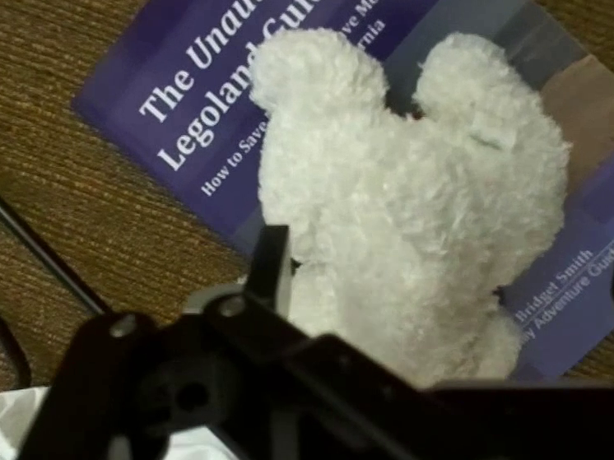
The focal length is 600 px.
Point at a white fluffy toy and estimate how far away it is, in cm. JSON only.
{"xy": [407, 201], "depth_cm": 18.3}
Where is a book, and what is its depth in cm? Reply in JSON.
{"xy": [439, 3], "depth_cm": 23.5}
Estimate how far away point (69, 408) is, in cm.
8.8
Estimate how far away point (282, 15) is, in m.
0.240
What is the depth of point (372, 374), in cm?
8.9
